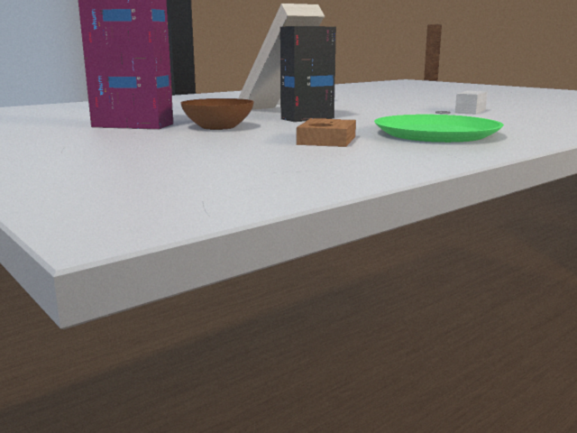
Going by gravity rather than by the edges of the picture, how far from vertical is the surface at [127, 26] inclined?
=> around 0 degrees
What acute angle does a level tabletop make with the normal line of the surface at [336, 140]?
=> around 0 degrees
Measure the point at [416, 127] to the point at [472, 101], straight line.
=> around 0.183 meters
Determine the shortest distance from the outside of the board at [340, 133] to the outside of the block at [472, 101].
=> around 0.258 meters
